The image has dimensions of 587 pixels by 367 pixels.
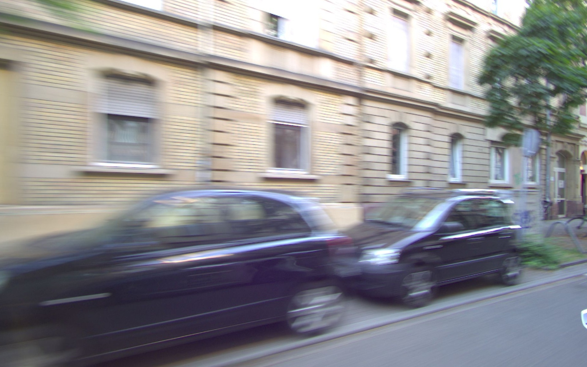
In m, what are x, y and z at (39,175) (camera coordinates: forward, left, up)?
(6.03, 4.89, 0.14)

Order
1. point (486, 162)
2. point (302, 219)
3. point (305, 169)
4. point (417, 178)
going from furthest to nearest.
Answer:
point (486, 162) > point (417, 178) > point (305, 169) > point (302, 219)

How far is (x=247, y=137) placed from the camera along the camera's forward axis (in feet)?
26.0

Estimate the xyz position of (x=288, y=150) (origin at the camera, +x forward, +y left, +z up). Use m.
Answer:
(9.18, 0.15, 0.94)

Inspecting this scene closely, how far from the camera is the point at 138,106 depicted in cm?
707

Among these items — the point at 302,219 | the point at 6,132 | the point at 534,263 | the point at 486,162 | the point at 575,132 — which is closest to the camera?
the point at 302,219

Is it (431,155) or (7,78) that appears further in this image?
(431,155)

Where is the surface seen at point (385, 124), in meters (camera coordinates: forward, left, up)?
(10.32, -3.00, 1.85)

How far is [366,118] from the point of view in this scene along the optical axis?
32.6 ft

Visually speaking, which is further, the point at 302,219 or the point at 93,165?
the point at 93,165

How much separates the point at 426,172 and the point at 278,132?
5.83 metres

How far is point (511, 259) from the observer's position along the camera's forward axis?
209 inches

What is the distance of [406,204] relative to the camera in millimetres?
5233

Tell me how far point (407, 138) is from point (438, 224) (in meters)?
7.03

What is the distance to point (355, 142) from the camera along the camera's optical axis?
9.87 m

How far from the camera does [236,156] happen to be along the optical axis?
25.7 ft

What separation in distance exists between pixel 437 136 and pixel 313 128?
566 centimetres

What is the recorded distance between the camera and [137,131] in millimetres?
7315

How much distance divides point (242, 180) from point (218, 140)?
1098 mm

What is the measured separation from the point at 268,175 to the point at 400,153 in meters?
5.26

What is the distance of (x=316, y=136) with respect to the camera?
902cm

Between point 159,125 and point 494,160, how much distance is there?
1448cm
